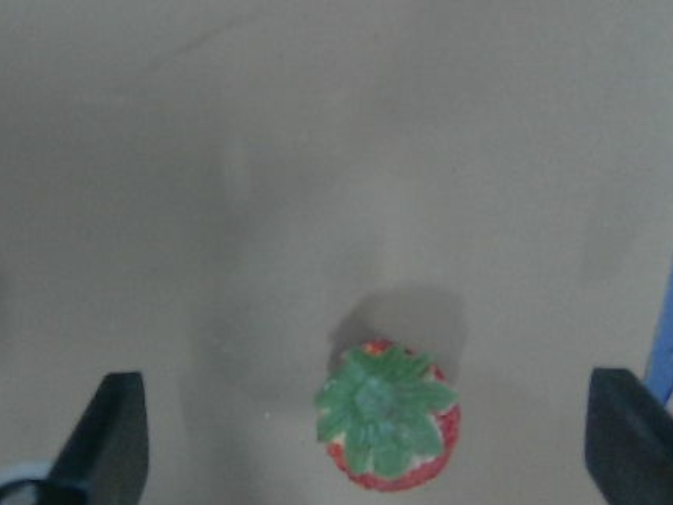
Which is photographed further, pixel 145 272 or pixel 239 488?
pixel 239 488

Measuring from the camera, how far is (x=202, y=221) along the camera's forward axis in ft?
0.494

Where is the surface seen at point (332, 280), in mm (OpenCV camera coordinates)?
(-1, 6, 163)

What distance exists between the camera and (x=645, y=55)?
146mm

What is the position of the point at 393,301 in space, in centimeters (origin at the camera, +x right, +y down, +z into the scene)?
(1.3, 1.1, 16.8)

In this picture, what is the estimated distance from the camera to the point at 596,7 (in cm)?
14.0

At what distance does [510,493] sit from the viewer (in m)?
0.206

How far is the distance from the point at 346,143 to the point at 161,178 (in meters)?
0.038

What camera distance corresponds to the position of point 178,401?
0.174m

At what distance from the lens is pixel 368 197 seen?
0.153 metres

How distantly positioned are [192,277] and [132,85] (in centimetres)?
4.4

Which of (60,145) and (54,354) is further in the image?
(54,354)

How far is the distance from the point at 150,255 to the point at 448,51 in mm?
73

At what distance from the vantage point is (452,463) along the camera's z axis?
0.197 m

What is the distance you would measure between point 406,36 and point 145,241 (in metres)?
0.067

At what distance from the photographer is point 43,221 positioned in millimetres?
145

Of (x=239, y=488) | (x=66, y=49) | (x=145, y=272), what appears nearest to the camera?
(x=66, y=49)

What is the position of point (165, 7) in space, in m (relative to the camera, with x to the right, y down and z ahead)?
(-0.030, -0.044, 0.128)

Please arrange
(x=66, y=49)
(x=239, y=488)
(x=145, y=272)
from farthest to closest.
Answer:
(x=239, y=488)
(x=145, y=272)
(x=66, y=49)

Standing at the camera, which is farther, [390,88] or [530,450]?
[530,450]

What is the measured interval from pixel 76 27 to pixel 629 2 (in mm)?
104

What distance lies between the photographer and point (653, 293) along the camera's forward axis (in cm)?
17.8

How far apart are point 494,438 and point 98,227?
114 millimetres
